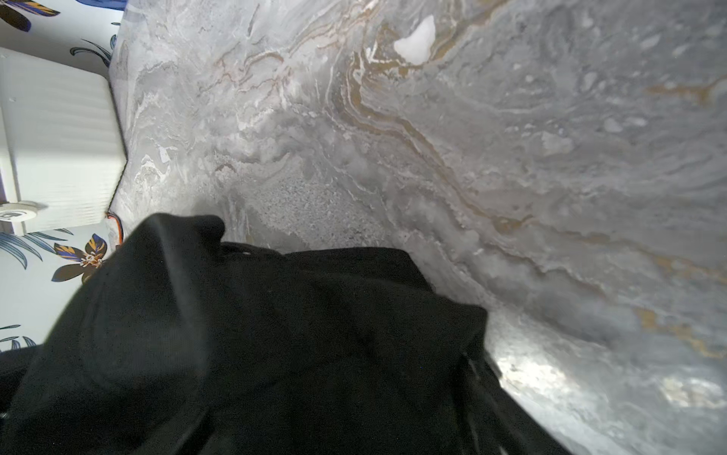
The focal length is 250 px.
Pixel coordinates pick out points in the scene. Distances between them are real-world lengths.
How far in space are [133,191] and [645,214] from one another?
60.3 cm

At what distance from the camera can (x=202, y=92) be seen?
259 millimetres

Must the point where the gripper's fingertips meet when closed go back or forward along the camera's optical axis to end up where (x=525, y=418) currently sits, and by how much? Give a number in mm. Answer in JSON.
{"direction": "back", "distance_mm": 32}

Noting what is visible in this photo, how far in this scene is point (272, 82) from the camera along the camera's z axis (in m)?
0.192

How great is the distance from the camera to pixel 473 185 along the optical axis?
11.6 centimetres

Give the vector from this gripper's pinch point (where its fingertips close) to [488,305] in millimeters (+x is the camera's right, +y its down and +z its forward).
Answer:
(63, -15, 22)

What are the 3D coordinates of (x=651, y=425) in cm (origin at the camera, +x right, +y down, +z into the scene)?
(10.6, 6.7, 9.0)

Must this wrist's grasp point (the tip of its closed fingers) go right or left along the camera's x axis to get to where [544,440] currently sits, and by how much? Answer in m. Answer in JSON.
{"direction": "right", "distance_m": 0.043}

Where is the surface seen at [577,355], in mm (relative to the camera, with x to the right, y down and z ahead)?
(89, 49, 100)

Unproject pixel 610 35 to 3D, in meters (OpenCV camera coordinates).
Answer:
(0.088, -0.059, 0.086)

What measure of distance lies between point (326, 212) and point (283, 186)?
0.048m

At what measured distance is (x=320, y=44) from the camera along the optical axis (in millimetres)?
161

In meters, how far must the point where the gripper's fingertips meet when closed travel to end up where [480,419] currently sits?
0.043

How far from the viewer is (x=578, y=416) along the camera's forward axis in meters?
0.102

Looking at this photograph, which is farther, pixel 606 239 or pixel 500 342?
pixel 500 342

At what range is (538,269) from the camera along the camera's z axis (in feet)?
0.344

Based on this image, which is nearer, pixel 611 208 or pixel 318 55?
pixel 611 208

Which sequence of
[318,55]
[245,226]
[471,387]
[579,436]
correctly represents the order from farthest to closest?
[245,226], [318,55], [579,436], [471,387]

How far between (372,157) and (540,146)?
79mm

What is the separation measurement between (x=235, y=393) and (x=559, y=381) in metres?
0.124

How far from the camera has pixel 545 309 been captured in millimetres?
105

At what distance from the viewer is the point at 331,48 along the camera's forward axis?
0.156 meters

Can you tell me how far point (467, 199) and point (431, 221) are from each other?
0.065ft

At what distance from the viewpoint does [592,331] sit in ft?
0.317

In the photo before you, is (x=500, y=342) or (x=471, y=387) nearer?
(x=471, y=387)

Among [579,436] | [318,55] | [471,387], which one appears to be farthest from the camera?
[318,55]
